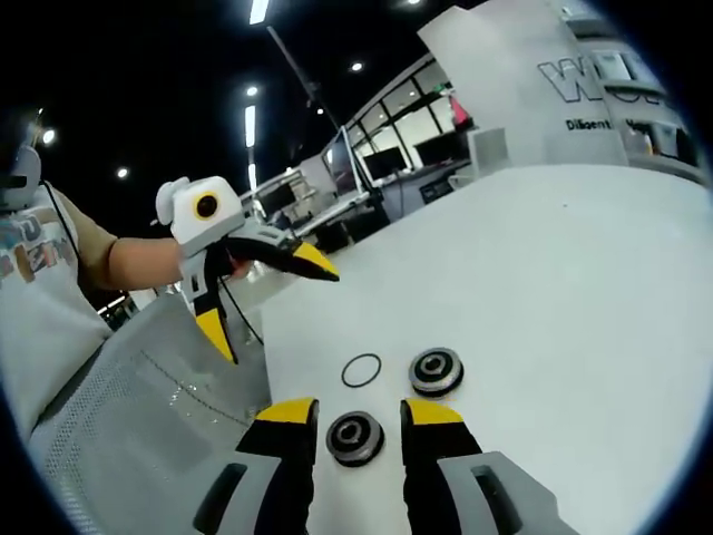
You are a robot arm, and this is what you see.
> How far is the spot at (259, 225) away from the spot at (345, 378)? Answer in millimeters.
185 millimetres
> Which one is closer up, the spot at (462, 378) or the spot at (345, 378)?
The spot at (462, 378)
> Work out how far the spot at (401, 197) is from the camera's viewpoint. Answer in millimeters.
2065 millimetres
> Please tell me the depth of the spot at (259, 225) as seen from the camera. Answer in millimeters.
235 millimetres
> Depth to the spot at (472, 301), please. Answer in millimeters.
240 millimetres
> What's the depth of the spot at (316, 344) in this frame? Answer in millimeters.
301 millimetres
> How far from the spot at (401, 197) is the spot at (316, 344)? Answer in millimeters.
2025 millimetres
